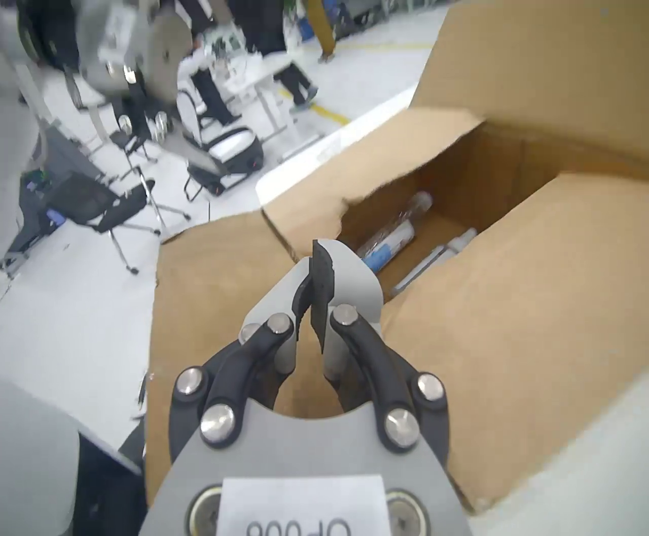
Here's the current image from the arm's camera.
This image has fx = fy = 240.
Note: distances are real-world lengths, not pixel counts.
Find the distance between point (163,116) and point (537,494).
about 40.0 cm
Length of the straight line joining point (479,259) and point (531,226)?
about 4.2 cm
Camera-to-point (531,226) range?
about 15.0 cm
Next: point (242,168) or point (163,116), which is closer to the camera?
point (163,116)
Say the depth of point (217,143).
about 216.1 cm
Compare the depth of point (479,259) and point (117,488); which is closer to the camera?
point (479,259)
